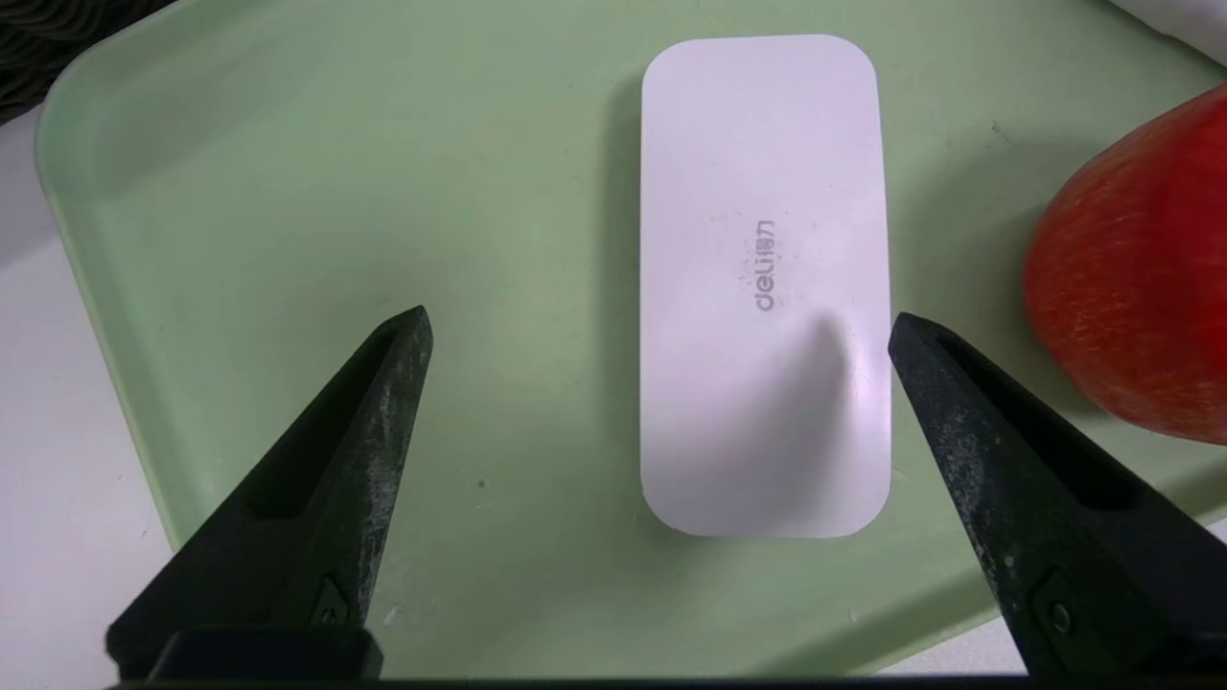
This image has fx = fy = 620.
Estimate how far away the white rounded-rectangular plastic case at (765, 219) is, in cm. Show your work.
True size ≈ 12.7 cm
Opposite edges: (765, 36), (765, 536)
Size in pixels = 536 − 36 = 500 px
Distance = focal length × true size / size in pixels = 620 × 12.7 / 500 = 15.7 cm
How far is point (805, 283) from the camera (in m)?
0.148
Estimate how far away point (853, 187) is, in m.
0.150
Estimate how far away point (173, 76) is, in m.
0.207
